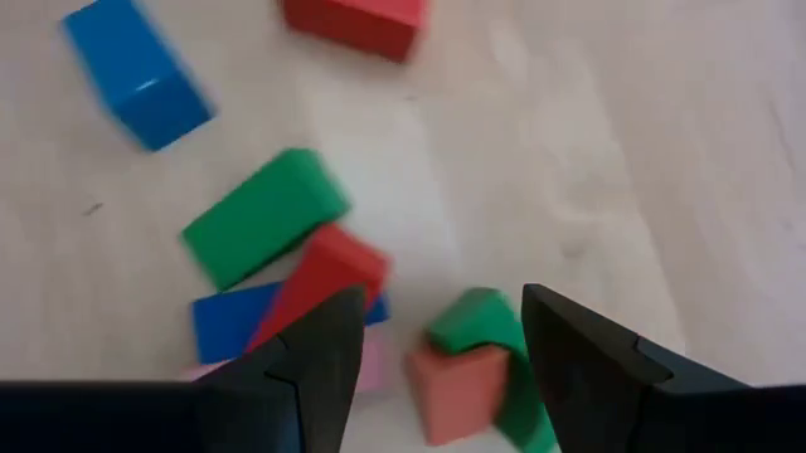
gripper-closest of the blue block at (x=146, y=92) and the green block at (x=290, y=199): the green block
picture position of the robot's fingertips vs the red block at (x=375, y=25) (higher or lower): lower
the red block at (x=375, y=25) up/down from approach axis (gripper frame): 7.5 cm up
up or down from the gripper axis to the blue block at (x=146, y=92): up
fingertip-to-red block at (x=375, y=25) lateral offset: 2.3 cm to the left
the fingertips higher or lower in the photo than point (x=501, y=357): higher
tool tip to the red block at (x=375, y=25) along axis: 8.6 cm
